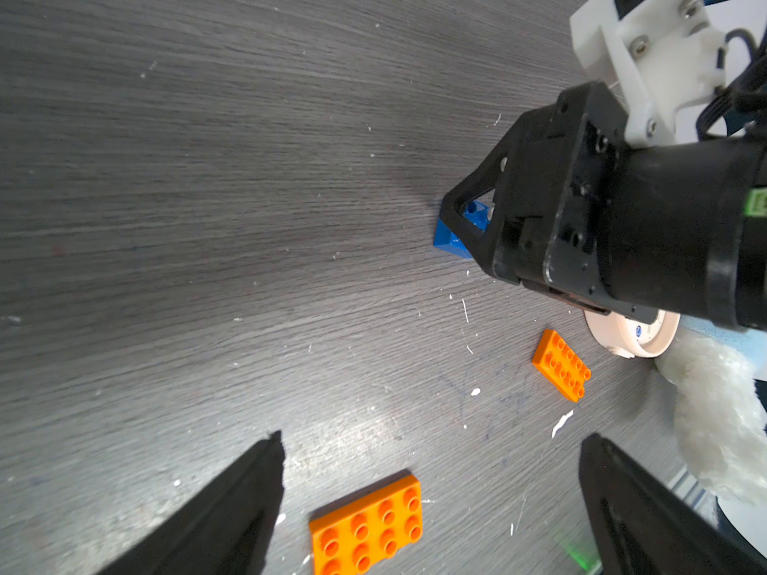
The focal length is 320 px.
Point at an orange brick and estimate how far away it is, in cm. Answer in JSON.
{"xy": [557, 362], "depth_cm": 26.9}
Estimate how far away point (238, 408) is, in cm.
15.1
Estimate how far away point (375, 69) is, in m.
0.19
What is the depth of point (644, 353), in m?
0.29
